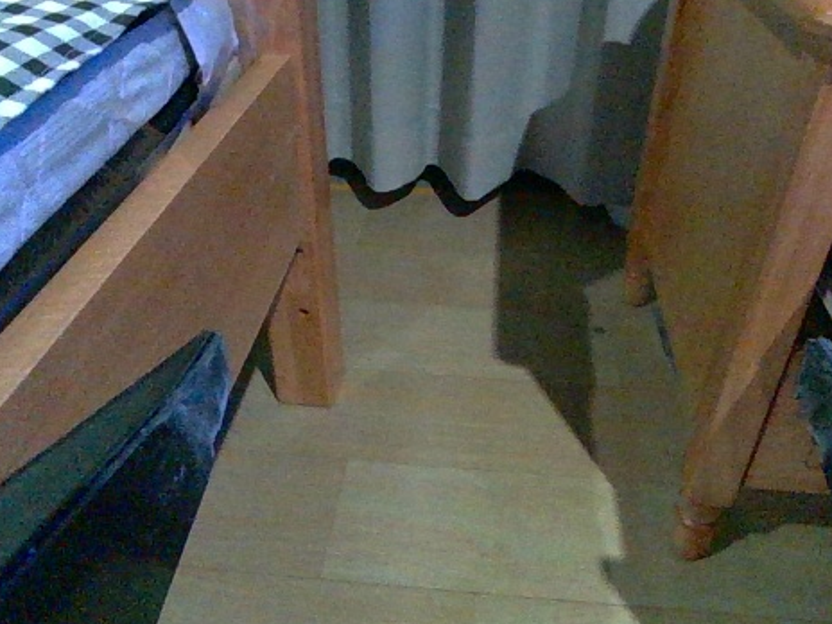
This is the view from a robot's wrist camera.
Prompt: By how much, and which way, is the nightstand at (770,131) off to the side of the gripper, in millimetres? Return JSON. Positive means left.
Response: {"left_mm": -197}

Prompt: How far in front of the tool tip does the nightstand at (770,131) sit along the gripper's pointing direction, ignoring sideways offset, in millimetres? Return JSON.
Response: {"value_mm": 339}

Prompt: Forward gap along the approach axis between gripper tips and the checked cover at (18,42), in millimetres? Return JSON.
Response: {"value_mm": 222}

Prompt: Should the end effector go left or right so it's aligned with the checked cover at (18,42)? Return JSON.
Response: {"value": "left"}

